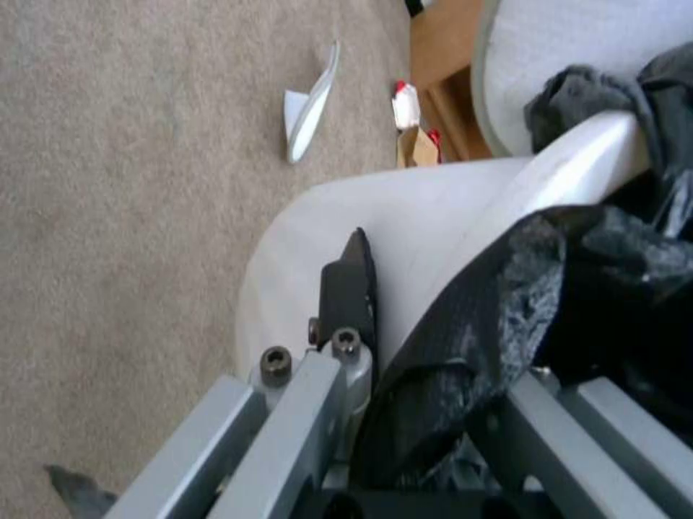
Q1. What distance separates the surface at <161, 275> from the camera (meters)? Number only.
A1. 0.433

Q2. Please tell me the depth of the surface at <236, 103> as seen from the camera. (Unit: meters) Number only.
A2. 0.576

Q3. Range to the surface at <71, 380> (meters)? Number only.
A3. 0.343

